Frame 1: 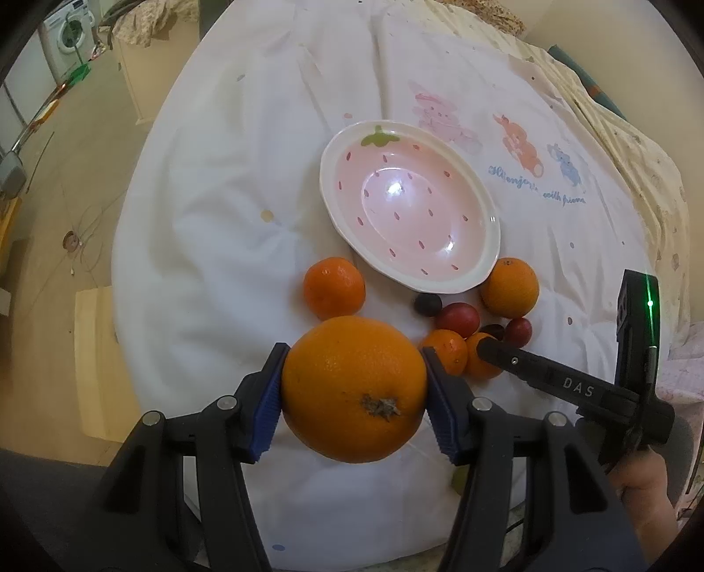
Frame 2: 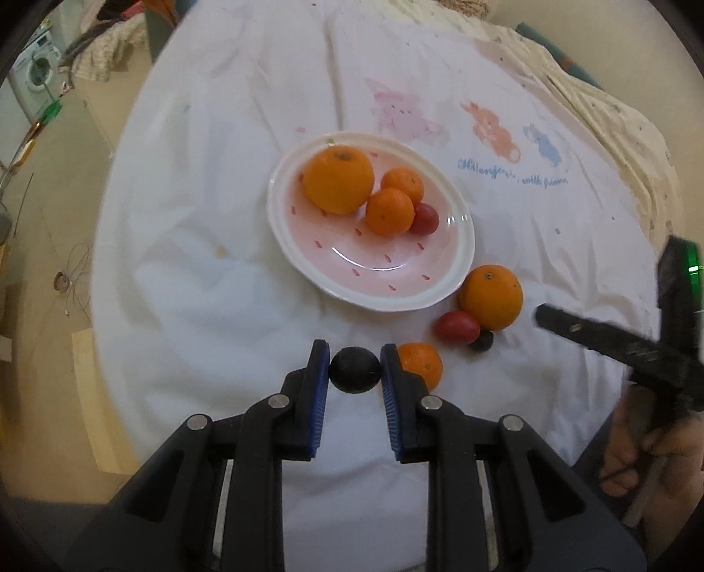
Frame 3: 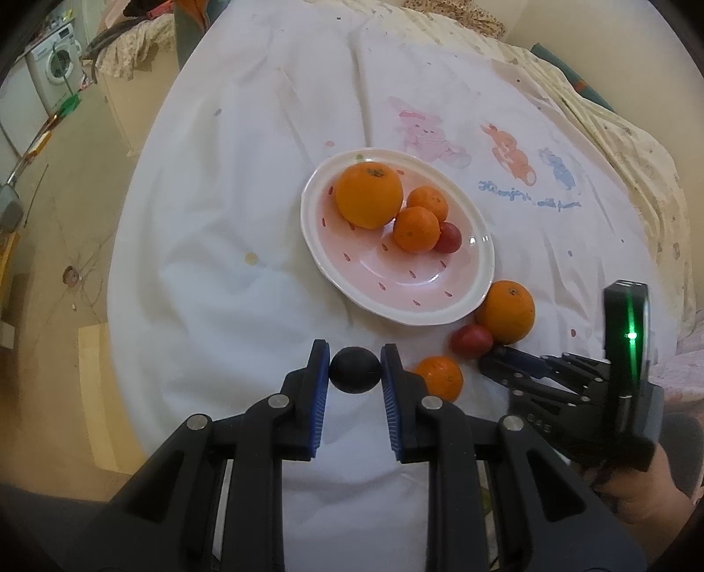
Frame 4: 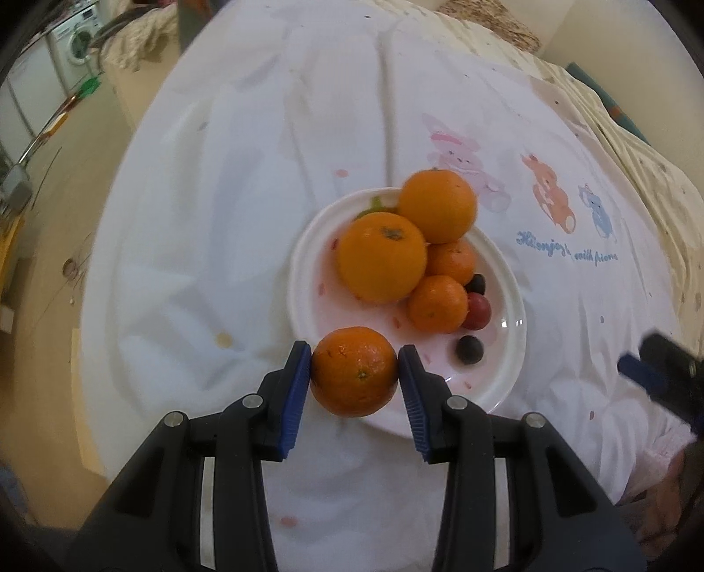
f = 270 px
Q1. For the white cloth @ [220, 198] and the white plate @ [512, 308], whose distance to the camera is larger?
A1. The white plate.

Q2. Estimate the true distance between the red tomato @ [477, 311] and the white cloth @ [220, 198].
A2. About 21.0 centimeters.

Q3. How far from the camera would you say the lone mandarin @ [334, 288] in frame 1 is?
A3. About 17.6 centimeters.

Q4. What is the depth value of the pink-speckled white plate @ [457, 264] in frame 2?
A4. About 23.9 centimeters.

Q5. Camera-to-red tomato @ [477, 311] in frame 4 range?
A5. About 19.4 centimeters.

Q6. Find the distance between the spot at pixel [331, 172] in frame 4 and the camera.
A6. About 22.7 centimeters.

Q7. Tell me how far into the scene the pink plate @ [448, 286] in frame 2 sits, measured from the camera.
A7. About 22.2 centimeters.

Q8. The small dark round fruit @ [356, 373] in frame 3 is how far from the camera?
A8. About 10.4 centimeters.

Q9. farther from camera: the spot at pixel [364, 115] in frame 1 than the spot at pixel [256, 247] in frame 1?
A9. Yes.

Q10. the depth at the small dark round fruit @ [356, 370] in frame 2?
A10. About 10.3 centimeters.

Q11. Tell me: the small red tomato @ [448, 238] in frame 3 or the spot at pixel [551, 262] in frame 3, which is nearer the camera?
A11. The small red tomato @ [448, 238] in frame 3.

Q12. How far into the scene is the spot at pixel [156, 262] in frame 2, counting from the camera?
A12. About 16.7 centimeters.

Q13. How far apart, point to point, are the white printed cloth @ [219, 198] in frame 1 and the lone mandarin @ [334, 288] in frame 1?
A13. About 11.4 centimeters.

